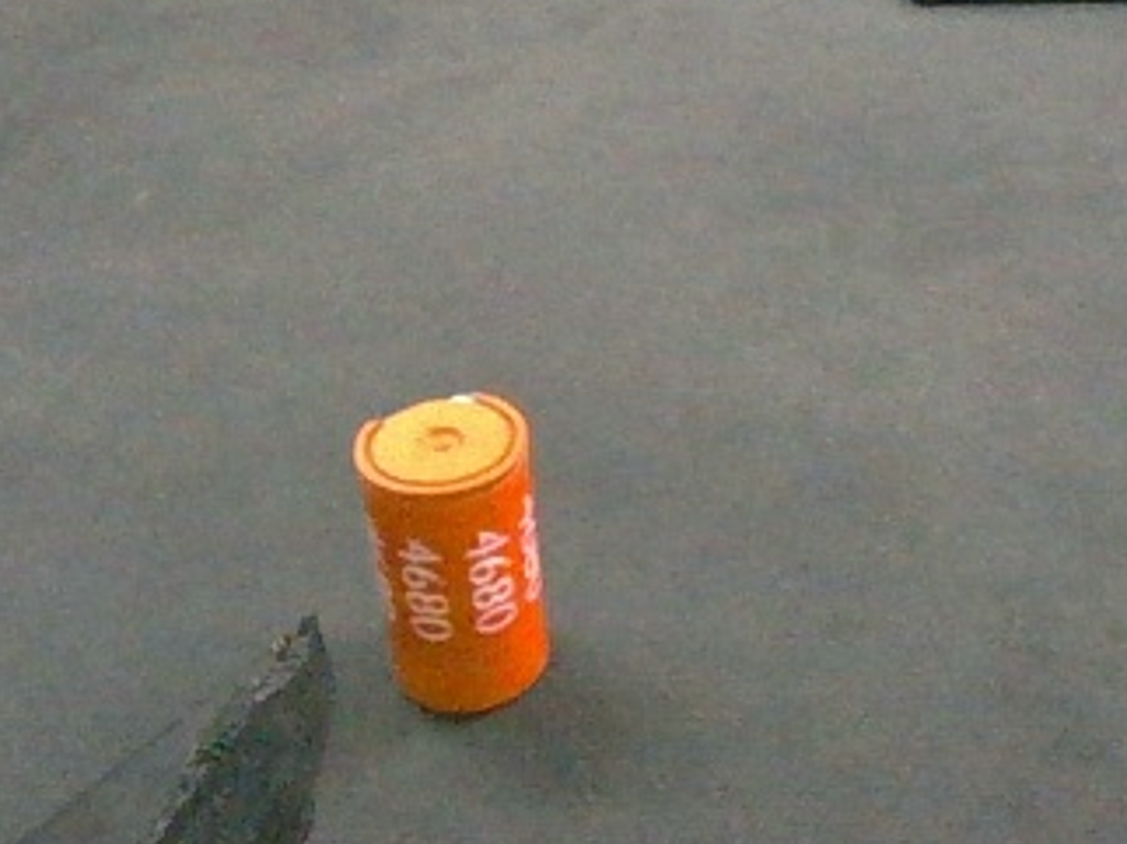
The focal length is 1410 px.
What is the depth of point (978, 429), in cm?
52.9
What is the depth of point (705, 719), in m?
0.394
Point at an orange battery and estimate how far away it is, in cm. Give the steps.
Location: (453, 555)
Opposite edges: (434, 402), (486, 713)
Apparent span = √((486 − 434)² + (713 − 402)²) = 315 px
True span ≈ 8.9 cm
Distance = focal length × true span ÷ apparent span = 1410 × 8.9 ÷ 315 = 39.8 cm
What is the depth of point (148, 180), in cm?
71.5
